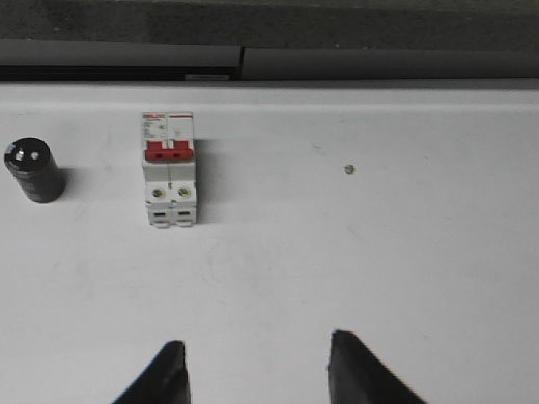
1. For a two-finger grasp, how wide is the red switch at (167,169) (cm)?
3.5
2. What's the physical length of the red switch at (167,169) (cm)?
8.4
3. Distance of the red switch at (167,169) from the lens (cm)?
34.5
